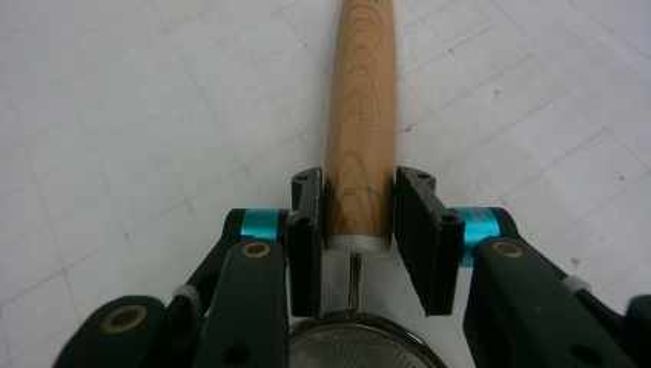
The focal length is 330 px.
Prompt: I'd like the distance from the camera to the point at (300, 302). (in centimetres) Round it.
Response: 7 cm

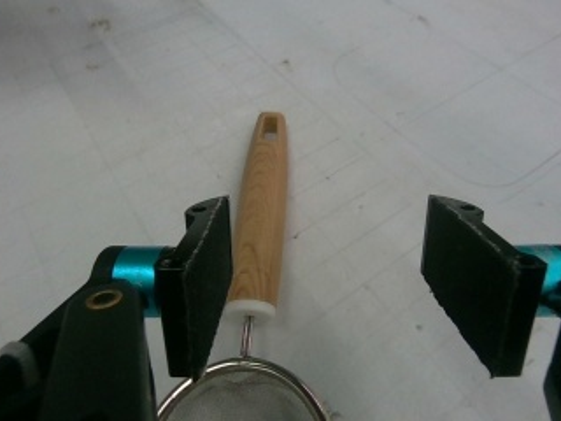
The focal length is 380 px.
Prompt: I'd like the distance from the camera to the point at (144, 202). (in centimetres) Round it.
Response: 20 cm

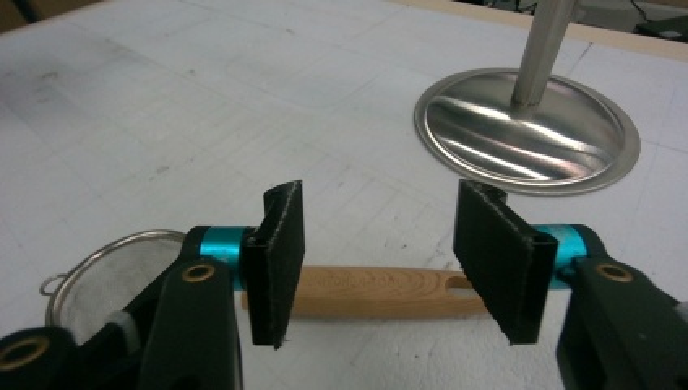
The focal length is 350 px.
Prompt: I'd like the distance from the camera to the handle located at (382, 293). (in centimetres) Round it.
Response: 15 cm

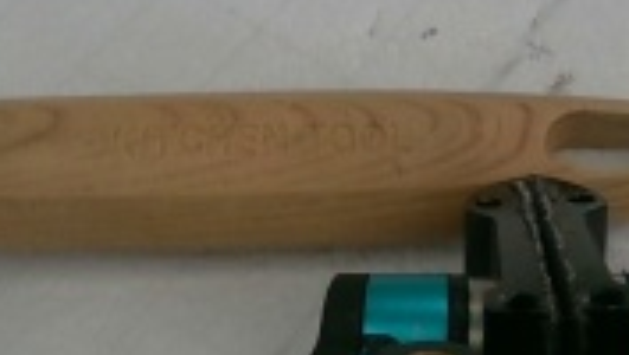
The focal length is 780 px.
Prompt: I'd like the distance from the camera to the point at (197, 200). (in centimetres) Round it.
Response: 10 cm

